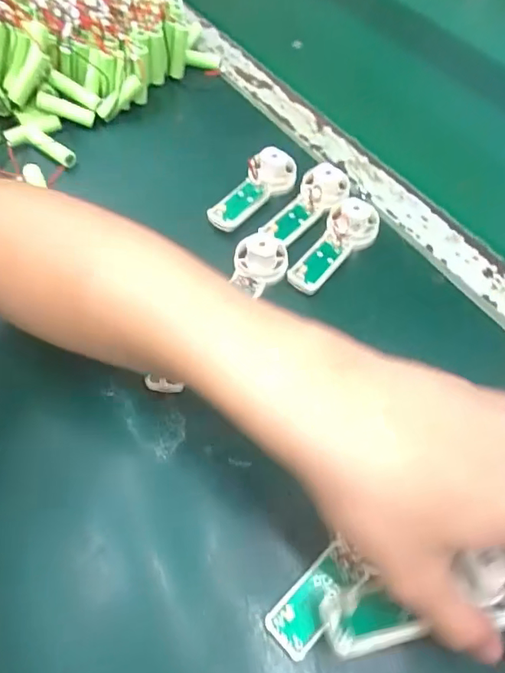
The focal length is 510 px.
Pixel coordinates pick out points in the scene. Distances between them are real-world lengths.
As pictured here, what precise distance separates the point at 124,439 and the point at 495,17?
85.9 centimetres

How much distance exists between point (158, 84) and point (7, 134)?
0.510ft

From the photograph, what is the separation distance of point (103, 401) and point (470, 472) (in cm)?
22.6

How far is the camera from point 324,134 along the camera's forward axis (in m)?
0.48

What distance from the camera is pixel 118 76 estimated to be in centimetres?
46.7

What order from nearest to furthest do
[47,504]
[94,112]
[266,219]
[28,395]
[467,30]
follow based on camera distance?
[47,504] → [28,395] → [266,219] → [94,112] → [467,30]

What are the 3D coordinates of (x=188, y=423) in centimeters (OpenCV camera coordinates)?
(-4.0, 5.5, 31.9)

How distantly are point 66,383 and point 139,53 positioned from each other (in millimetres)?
314

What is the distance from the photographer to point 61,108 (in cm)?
46.2

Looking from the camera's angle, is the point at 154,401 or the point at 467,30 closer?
the point at 154,401

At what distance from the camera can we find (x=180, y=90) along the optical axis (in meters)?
0.50

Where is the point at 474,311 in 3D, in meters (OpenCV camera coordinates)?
(0.163, -0.018, 0.371)

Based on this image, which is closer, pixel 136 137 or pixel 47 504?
pixel 47 504

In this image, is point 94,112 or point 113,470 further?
point 94,112

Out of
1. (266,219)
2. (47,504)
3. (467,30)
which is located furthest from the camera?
(467,30)

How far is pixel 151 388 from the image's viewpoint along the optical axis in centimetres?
32.6

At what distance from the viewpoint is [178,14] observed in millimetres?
513

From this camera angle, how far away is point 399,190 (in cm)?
43.9

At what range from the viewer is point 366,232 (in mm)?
392

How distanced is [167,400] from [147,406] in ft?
0.04

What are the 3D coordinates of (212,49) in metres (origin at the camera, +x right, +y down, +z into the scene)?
(-0.045, -0.320, 0.562)

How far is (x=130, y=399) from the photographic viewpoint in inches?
12.79

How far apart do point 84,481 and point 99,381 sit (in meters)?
0.07
